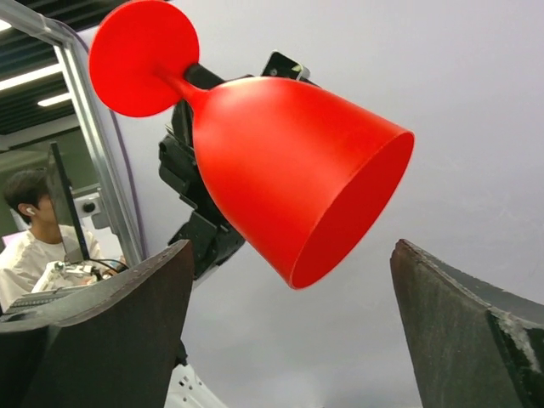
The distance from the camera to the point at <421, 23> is 69.1 cm.
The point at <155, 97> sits 24.8 cm from the camera.
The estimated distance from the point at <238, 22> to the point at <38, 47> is 300.4 cm.
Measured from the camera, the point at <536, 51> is 67.0 cm away.
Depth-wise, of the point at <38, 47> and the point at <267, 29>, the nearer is the point at <267, 29>.
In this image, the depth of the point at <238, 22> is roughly 73.5 cm.
